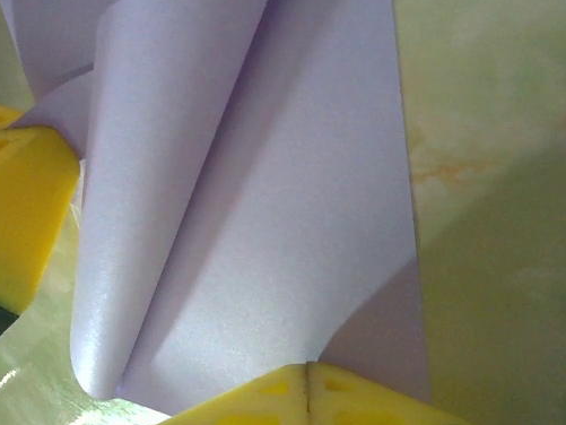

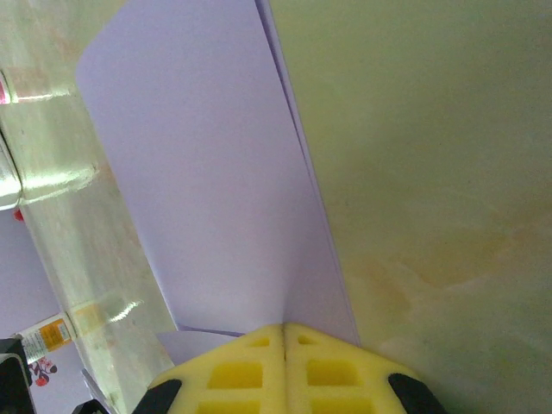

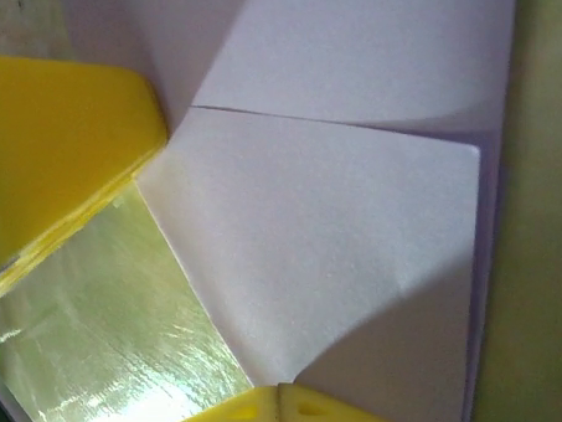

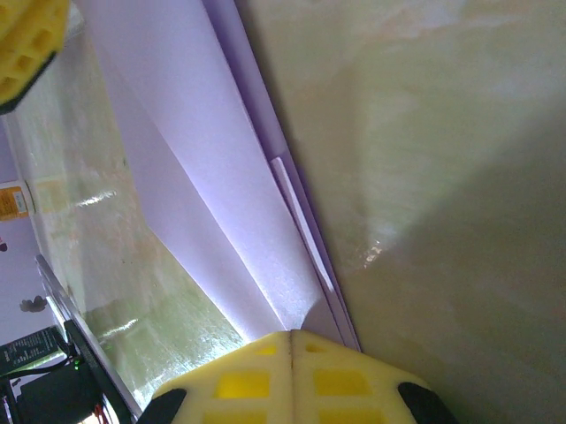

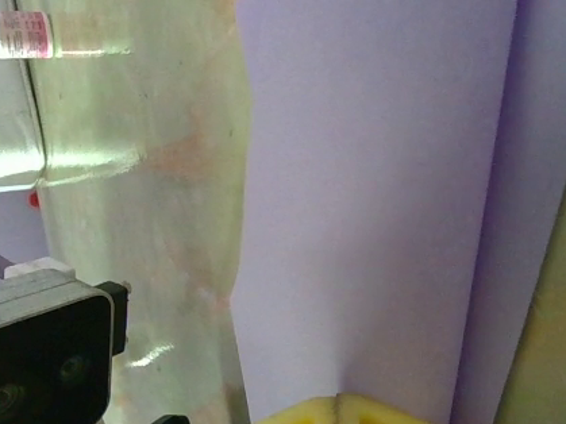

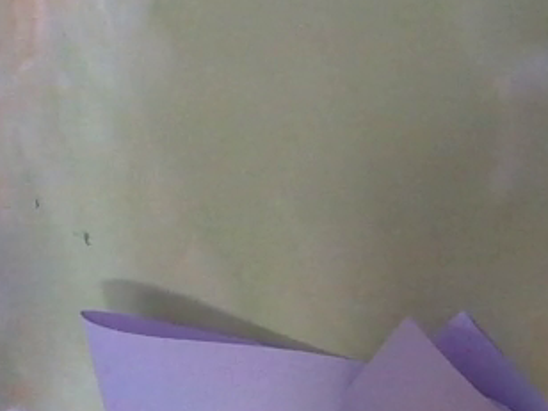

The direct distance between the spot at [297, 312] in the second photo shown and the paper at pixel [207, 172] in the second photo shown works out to 0.046 m.
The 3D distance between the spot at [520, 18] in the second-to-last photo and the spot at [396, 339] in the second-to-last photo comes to 0.048 m.
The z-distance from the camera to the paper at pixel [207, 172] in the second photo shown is 0.097 m.
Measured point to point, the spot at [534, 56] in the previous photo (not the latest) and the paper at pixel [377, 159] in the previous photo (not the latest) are 0.024 m apart.
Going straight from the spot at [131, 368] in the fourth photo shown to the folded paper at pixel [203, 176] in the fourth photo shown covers 0.219 m.
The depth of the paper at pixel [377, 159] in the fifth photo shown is 0.075 m.
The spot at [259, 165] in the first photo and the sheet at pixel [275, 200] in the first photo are 0.007 m apart.
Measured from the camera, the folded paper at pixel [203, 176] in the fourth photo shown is 0.106 m away.
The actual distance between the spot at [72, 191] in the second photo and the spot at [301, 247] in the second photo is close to 0.215 m.
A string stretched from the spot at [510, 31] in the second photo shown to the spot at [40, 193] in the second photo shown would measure 0.392 m.
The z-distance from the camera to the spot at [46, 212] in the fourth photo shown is 0.375 m.
